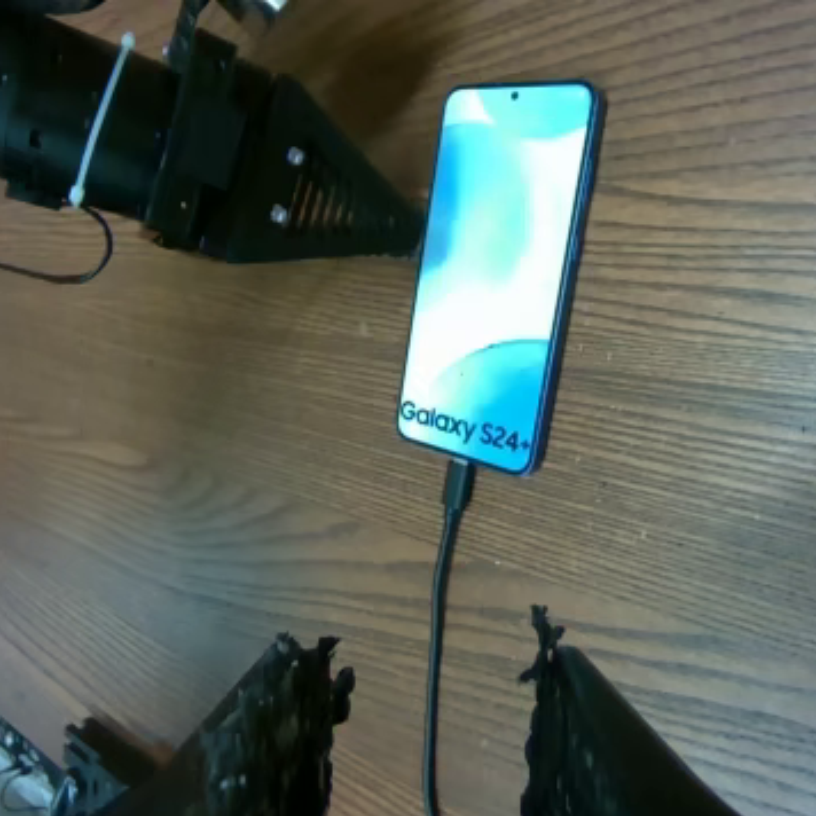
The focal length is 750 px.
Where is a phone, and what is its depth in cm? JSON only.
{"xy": [521, 127], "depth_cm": 30.2}
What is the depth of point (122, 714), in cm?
51.3
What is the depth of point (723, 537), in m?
0.268
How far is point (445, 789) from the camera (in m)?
0.347
